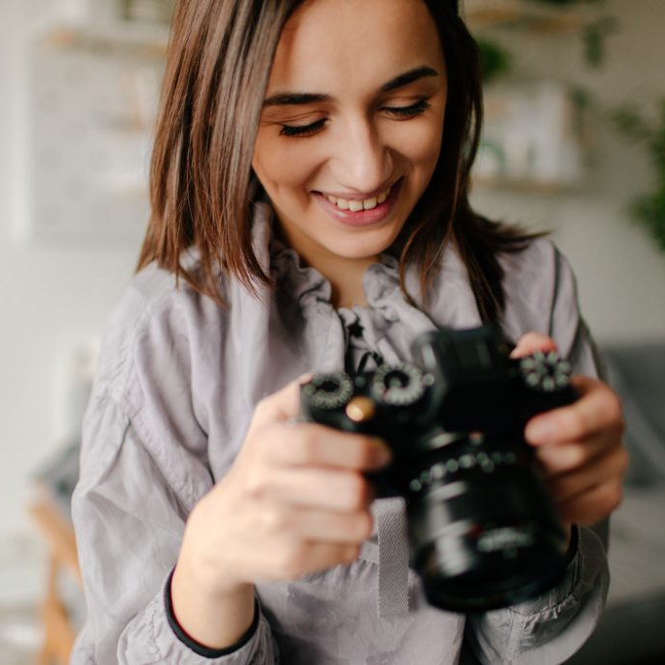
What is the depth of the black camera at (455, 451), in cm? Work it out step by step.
Edge pixels: (437, 330), (439, 610)
Real size ~ 14.3 cm
Size in pixels = sqrt((439 - 437)**2 + (610 - 330)**2) = 280 px
Focal length ~ 780 px
Depth = focal length * real size / size in pixels = 780 * 14.3 / 280 = 39.8 cm
